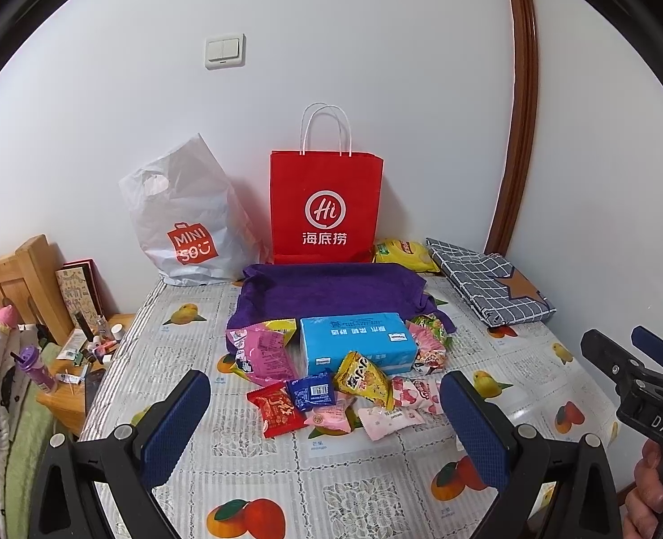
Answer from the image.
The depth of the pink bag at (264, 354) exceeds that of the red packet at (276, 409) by 5 cm.
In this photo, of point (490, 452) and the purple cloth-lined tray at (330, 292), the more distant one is the purple cloth-lined tray at (330, 292).
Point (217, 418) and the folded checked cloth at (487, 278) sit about 68 cm from each other.
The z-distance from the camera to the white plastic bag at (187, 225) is 48 cm.
